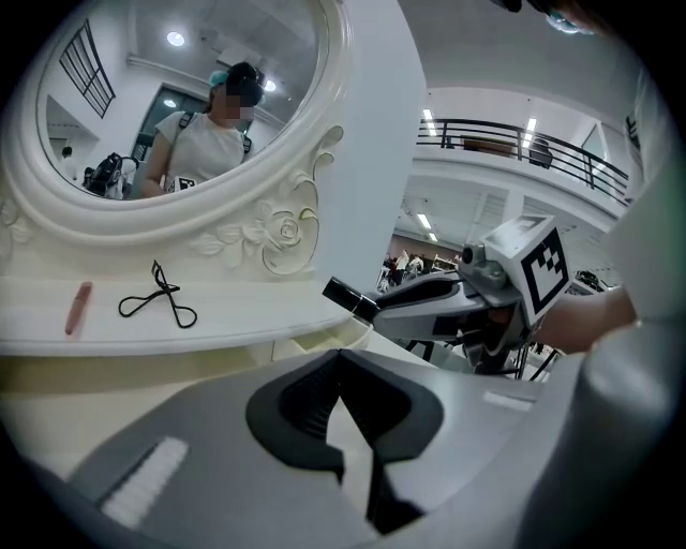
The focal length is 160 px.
If I drew a straight line from pixel x=242, y=252 to pixel x=314, y=183, how long would it be in centimetres? Answer: 16.9 cm or so.
If I drew a straight line from pixel x=478, y=282 to pixel x=210, y=346, how long would it be in centimetres? Answer: 25.3 cm or so.
If I drew a straight line from pixel x=252, y=321 to pixel x=250, y=253, how long would it be in centimetres? Answer: 11.8 cm or so.
Which of pixel x=314, y=183 and pixel x=252, y=321 is at the greater distance from the camera? Answer: That would be pixel x=314, y=183.
Tell me if pixel x=377, y=143 is beyond 60 cm from the camera. Yes or no? Answer: No
